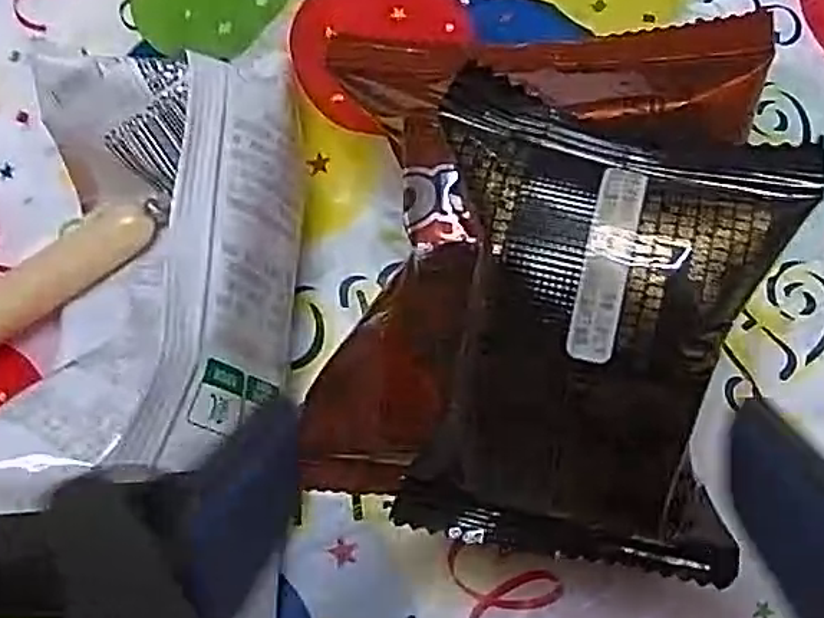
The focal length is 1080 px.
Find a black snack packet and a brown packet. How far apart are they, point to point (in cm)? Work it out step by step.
Black snack packet: at (613, 328), depth ≈ 14.4 cm
Brown packet: at (527, 124), depth ≈ 15.4 cm
Difference in the image plane ≈ 3.0 cm
Depth difference = 15.4 - 14.4 = 1.0 cm
Distance = √(difference in the image plane² + depth difference²) = √(3.0² + 1.0²) = 3.2 cm
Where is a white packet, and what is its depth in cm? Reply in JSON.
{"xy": [197, 242], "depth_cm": 19.0}
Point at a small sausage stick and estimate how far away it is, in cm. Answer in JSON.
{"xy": [23, 306], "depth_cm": 21.8}
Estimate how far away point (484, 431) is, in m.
0.149
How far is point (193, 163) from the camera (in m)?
0.197
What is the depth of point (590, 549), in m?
0.155
